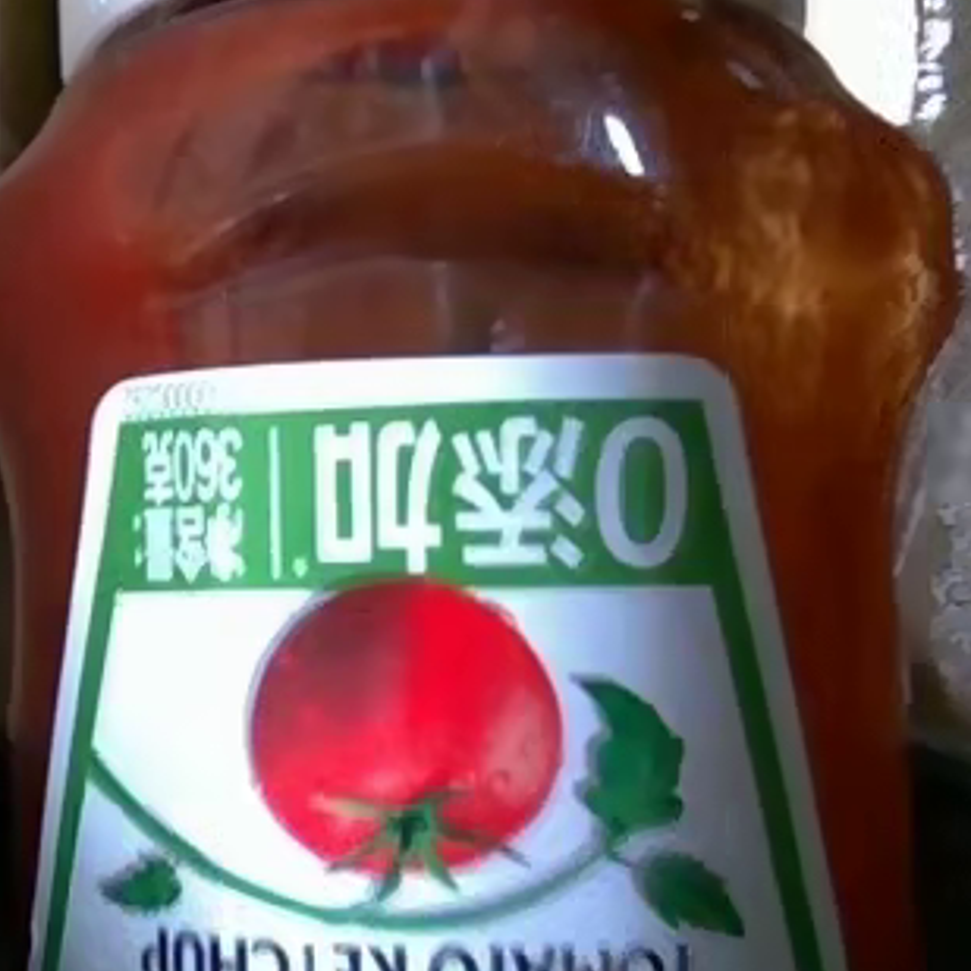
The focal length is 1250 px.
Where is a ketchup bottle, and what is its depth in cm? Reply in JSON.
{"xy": [450, 812], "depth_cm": 6.9}
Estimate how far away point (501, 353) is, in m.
0.069
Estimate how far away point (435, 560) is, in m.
0.069
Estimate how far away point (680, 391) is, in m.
0.069
